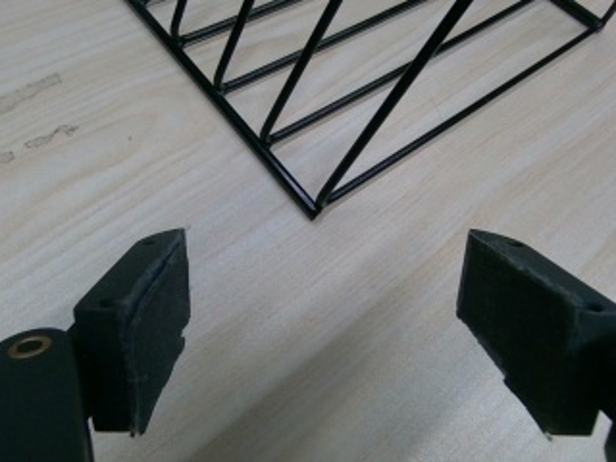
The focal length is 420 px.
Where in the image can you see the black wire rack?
(362, 87)

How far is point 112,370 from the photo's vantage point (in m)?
0.067

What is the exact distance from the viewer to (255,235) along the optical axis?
14.5 cm

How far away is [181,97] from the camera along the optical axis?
16.7 centimetres

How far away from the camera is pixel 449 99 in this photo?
0.610ft

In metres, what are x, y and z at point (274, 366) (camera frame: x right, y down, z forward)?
(-0.010, 0.042, 0.128)

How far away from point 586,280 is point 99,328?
0.532 ft

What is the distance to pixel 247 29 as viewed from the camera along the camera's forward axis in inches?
7.43

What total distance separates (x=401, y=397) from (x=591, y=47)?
0.202 m

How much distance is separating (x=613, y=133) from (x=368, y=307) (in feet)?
0.469

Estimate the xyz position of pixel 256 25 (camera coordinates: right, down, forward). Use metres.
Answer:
(-0.024, -0.094, 0.190)

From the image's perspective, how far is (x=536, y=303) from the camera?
0.078 meters

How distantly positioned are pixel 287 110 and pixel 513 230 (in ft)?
0.326

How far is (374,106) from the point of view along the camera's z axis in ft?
0.586

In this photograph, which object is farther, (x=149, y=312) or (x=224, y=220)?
(x=224, y=220)

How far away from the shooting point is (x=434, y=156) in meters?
0.171

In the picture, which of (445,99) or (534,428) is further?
(445,99)
